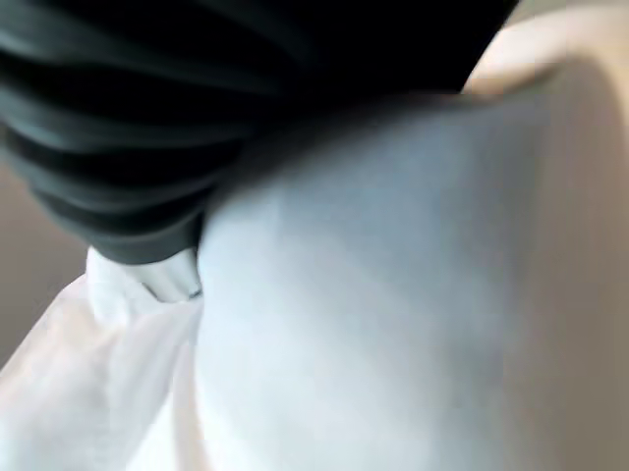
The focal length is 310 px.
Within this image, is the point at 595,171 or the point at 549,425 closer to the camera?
the point at 549,425

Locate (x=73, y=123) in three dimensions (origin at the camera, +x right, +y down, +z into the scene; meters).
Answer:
(-0.039, -0.022, 0.054)

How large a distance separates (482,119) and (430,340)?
7.1 cm

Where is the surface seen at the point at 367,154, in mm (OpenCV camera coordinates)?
(20, -28, 91)

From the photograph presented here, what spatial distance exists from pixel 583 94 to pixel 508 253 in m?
0.08

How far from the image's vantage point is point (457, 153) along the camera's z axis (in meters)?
0.09

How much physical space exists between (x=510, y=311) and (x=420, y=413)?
3.6cm

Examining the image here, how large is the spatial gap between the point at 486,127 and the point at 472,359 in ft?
0.23

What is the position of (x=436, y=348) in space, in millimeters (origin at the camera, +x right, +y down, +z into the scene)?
(35, 25, 79)

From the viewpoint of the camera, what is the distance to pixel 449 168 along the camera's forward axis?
0.09m

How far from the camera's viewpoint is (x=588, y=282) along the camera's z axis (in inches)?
3.47

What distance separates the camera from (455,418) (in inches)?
3.01

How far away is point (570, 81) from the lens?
0.396 feet

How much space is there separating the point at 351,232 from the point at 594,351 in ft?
0.23

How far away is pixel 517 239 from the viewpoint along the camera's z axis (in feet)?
0.29

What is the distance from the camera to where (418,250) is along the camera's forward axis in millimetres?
84

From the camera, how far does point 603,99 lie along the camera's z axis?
127 mm

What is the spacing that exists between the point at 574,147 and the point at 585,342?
67 millimetres

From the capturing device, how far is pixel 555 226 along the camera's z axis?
9.4 cm
